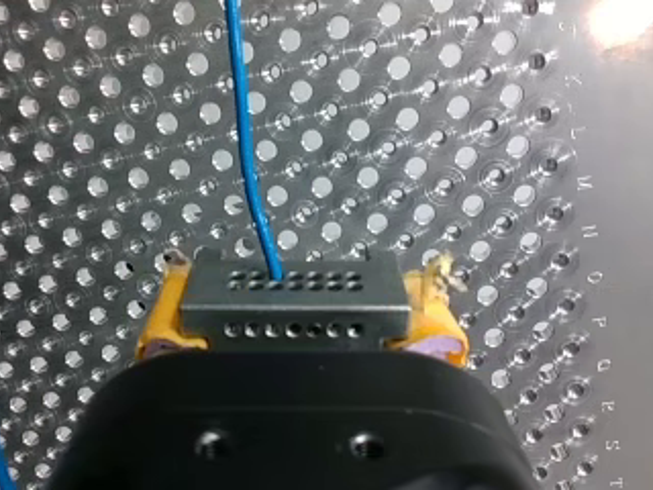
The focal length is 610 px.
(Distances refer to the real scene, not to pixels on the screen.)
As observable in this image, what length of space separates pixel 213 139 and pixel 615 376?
203mm

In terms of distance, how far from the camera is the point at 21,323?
0.299 metres

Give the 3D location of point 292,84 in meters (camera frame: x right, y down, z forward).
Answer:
(-0.014, -0.066, 0.253)

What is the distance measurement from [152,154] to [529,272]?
0.563 feet

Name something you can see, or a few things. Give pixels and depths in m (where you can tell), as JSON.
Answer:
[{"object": "perforated table", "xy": [492, 154], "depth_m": 0.253}, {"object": "blue cable", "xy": [245, 131]}, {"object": "connector", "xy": [290, 292]}]

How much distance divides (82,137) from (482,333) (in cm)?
19.9

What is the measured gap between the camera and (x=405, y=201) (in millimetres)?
262

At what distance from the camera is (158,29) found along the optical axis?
0.253 meters

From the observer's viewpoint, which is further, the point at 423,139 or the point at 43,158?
the point at 43,158

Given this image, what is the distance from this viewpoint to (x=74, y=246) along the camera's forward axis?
0.283 metres

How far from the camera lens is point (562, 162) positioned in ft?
0.826

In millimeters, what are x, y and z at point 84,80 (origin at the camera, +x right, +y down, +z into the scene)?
(-105, -71, 262)

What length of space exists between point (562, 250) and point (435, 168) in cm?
6.3

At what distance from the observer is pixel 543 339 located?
0.895 ft

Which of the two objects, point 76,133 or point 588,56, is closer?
point 588,56

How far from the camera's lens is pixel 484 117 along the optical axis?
250mm

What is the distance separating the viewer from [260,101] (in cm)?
25.6
